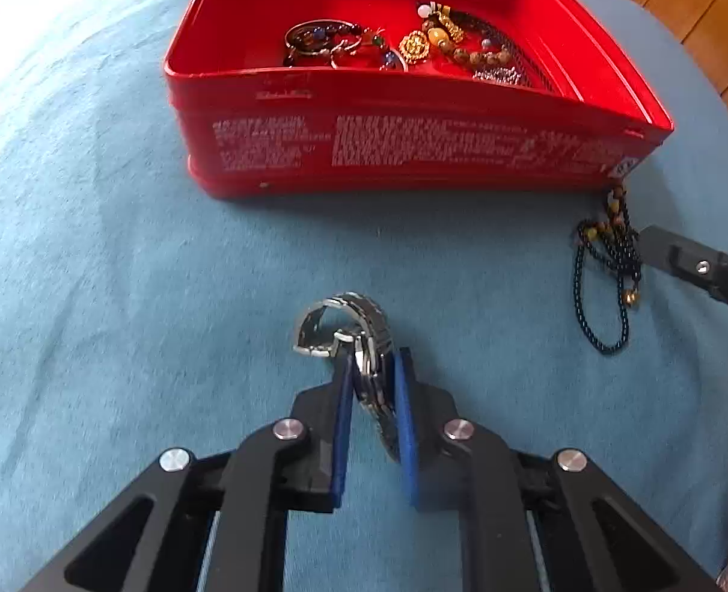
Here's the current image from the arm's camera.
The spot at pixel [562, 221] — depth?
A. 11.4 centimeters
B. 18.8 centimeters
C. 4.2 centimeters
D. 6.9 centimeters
B. 18.8 centimeters
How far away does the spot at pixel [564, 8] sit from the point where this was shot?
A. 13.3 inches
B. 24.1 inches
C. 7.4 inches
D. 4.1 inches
C. 7.4 inches
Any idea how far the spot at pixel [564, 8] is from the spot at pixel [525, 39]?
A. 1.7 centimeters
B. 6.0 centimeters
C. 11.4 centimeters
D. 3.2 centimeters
B. 6.0 centimeters
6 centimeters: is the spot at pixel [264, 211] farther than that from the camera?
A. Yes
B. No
A. Yes
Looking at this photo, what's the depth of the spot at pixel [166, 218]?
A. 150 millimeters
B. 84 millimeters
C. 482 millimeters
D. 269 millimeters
A. 150 millimeters
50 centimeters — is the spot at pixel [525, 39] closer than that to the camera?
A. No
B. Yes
B. Yes
